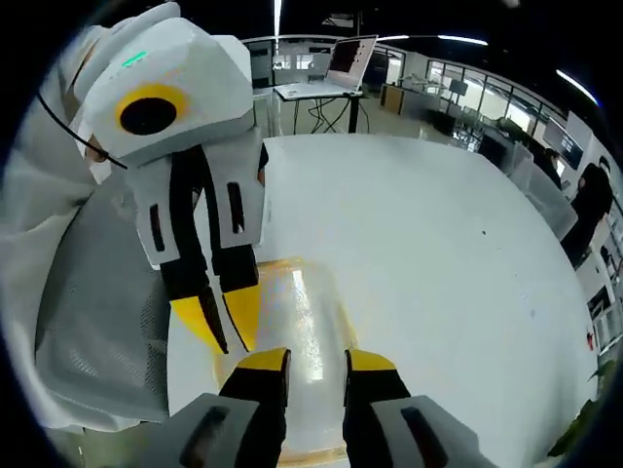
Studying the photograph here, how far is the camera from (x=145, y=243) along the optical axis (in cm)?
9.1

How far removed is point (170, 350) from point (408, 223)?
16.33 inches

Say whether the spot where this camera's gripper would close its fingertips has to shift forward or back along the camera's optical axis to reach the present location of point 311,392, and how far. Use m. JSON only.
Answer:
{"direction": "forward", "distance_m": 0.049}

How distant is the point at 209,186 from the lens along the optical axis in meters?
0.096

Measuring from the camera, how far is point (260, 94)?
4.336 feet

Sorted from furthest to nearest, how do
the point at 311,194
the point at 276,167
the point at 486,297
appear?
the point at 276,167 → the point at 311,194 → the point at 486,297

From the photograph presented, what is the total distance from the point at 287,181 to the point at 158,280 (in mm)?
308

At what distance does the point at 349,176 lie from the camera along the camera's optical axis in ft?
1.385

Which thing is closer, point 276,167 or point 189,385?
point 189,385

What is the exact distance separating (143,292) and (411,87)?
5069 mm

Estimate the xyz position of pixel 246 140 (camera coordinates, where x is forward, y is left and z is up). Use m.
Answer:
(0.092, 0.034, 0.056)

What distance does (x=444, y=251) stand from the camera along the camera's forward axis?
29.6cm

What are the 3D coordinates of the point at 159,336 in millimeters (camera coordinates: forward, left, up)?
(212, 220, -126)

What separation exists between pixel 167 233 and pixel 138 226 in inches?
0.92

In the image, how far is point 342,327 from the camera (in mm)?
224

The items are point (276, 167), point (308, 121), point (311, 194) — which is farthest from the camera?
point (308, 121)

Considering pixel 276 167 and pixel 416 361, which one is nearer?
pixel 416 361

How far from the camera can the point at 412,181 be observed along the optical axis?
0.425m

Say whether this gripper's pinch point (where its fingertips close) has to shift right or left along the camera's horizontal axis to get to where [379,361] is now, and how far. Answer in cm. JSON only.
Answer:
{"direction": "right", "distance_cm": 2.1}

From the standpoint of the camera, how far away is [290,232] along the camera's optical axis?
0.315 meters

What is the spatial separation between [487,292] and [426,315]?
140mm

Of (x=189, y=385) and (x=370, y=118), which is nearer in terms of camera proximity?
(x=189, y=385)

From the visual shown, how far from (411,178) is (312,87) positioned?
0.509 meters

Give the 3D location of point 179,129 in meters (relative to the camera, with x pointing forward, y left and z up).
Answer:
(0.063, 0.057, 0.051)

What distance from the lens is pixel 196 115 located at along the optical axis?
0.061 metres

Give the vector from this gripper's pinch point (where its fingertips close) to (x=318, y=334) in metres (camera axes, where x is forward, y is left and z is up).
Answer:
(0.091, 0.005, -0.042)

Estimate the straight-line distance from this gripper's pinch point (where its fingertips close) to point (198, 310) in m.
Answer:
0.084
